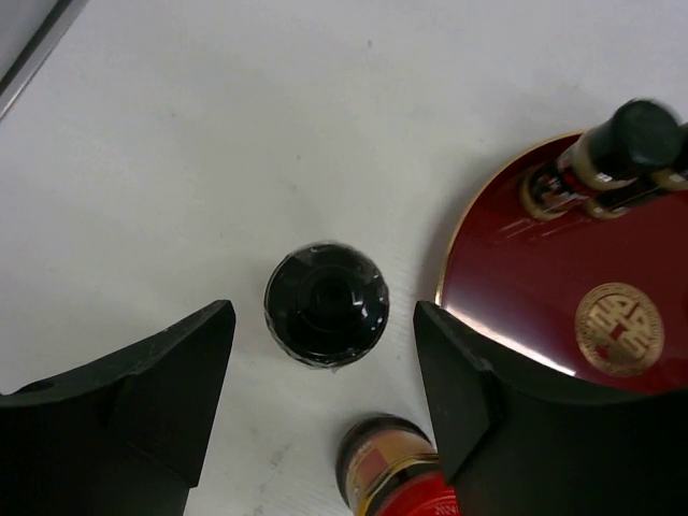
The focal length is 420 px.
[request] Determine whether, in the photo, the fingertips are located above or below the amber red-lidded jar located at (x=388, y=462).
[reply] above
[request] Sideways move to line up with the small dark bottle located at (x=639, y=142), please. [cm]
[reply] right by 16.6 cm
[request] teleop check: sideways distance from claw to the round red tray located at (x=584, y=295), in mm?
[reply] right by 193 mm
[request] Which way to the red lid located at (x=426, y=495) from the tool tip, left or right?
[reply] right
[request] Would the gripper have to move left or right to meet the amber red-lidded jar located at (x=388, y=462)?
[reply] right
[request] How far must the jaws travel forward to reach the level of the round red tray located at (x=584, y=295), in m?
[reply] 0.100 m
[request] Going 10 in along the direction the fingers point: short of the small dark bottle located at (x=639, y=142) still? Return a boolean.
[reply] false
